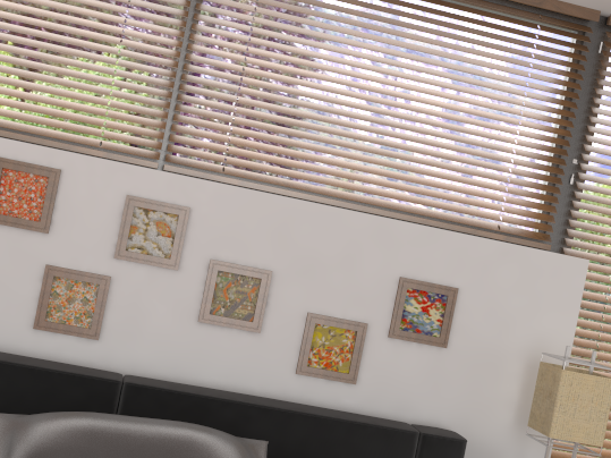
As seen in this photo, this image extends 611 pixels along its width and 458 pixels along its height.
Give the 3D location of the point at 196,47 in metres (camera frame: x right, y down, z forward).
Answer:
(-0.37, -0.62, 3.43)

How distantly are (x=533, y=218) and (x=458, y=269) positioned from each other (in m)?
0.48

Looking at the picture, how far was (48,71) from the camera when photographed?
340 cm

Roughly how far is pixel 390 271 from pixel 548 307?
1.82 feet

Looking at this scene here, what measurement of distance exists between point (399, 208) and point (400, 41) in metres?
0.59

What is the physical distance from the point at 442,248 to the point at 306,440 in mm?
771

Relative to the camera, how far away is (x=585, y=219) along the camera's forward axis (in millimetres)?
3652

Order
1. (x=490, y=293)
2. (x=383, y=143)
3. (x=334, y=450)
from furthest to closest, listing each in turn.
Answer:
(x=383, y=143)
(x=490, y=293)
(x=334, y=450)

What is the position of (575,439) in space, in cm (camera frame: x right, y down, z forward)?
(82, 64, 305)

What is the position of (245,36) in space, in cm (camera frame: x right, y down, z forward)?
(-21, -66, 346)

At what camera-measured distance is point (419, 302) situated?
3.28 m

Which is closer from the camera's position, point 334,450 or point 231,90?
point 334,450

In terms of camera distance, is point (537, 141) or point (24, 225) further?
point (537, 141)

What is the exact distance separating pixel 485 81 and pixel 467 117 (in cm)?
15

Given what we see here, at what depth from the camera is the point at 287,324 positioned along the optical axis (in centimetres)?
320

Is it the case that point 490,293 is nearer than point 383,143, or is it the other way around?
point 490,293

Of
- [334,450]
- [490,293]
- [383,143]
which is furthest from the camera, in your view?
[383,143]

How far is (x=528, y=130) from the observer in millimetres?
3689

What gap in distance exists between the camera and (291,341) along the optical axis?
3.21 m

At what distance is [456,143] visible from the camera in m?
3.64

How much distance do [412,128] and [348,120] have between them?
0.23 meters

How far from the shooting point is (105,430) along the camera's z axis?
2.44m

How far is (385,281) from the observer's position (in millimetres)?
3256
